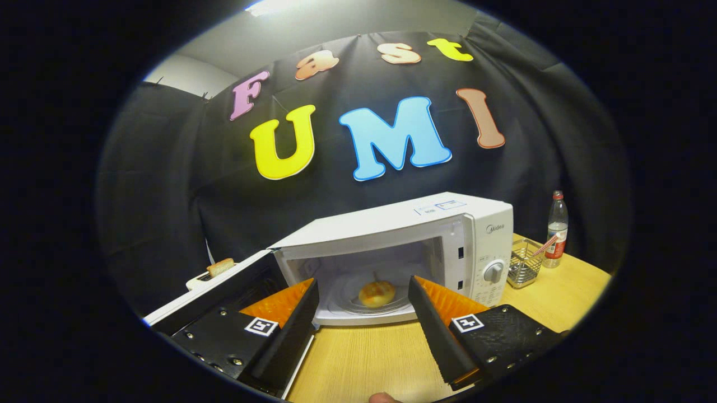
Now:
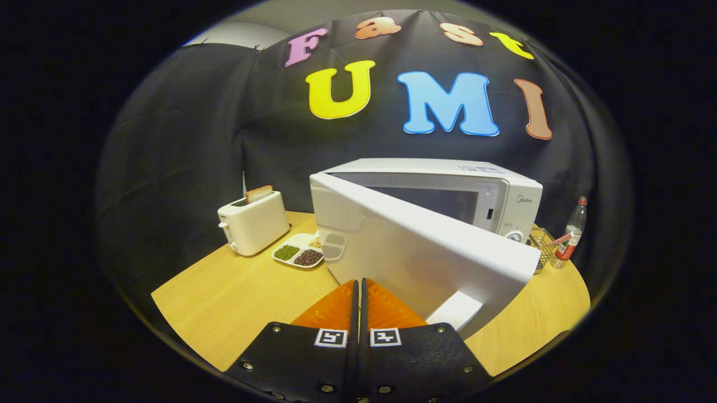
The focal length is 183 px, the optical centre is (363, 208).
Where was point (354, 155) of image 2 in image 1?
[309, 216]
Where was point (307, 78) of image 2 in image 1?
[251, 134]
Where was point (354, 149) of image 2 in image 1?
[308, 207]
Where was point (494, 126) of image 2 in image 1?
[446, 150]
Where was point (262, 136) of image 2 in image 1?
[217, 202]
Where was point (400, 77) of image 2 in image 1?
[341, 119]
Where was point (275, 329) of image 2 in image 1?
on the gripper
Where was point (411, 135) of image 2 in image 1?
[363, 182]
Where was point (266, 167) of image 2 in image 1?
[226, 236]
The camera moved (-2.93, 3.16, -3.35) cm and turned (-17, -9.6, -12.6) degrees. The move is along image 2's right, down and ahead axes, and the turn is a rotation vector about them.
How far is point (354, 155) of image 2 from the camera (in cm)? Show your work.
Same point in image 1: (309, 216)
Lens distortion: too large to triangulate
Depth by eye ≈ 67.7 cm
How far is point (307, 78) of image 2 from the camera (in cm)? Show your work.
Same point in image 1: (251, 134)
Lens distortion: too large to triangulate
Depth by eye ≈ 58.8 cm
